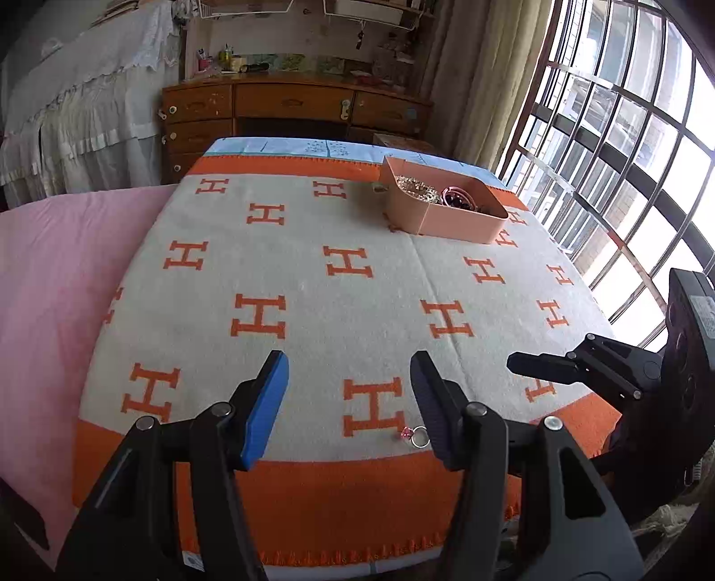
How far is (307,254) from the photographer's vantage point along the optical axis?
28.4 cm

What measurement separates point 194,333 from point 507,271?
14.47 inches

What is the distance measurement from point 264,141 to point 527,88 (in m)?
0.736

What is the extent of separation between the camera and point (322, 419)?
0.576ft

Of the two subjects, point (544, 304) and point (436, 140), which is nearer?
point (544, 304)

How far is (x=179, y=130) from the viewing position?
2.988 ft

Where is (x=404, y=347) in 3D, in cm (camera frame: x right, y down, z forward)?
(4.6, 5.7, 22.6)

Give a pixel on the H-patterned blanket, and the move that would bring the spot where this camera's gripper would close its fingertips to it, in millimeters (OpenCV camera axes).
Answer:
[313, 277], offset (-35, -38, 133)

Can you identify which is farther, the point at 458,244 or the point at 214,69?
the point at 214,69

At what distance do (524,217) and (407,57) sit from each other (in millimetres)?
1298

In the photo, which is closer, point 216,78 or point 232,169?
point 232,169

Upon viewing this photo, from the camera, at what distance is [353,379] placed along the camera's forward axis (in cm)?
20.1

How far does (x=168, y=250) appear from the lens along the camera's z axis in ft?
0.836

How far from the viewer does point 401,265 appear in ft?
0.975

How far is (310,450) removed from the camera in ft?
0.520

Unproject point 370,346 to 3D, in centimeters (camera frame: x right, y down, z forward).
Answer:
(1.6, 5.4, 22.3)

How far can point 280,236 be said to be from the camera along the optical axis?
29.7 centimetres

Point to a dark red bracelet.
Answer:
(458, 199)

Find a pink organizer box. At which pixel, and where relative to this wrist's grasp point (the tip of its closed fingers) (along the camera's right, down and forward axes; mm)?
[447, 219], offset (123, -112, 197)

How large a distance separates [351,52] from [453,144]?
90.4 cm
